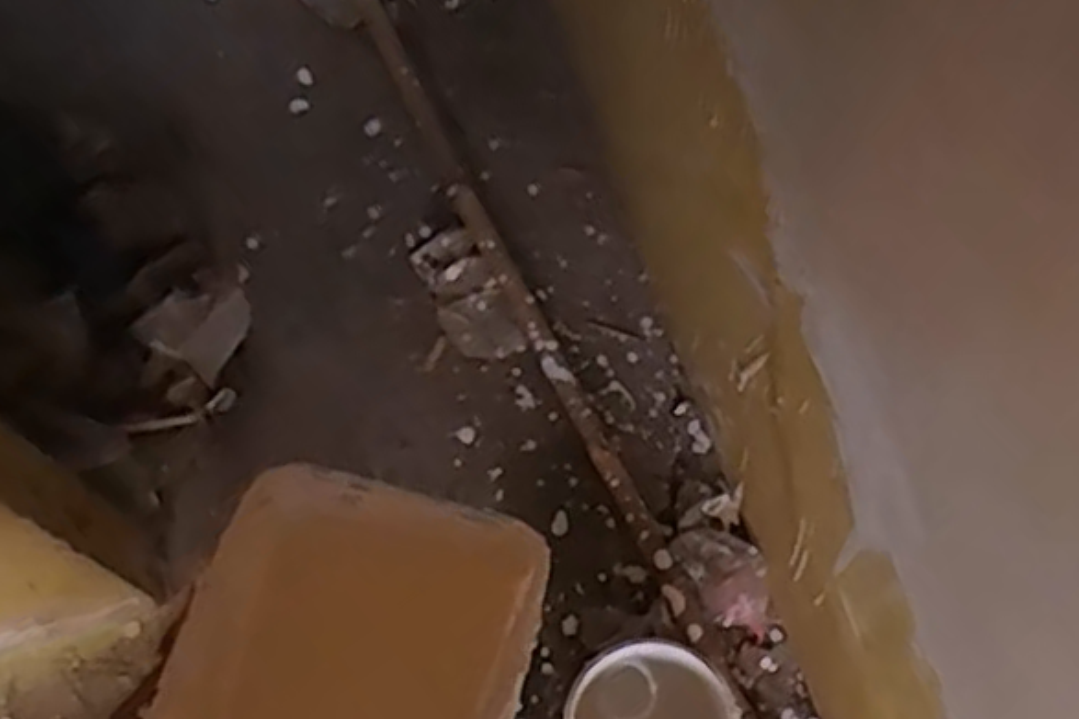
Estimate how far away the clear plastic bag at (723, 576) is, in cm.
139.6
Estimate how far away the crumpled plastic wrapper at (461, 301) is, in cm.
152.1
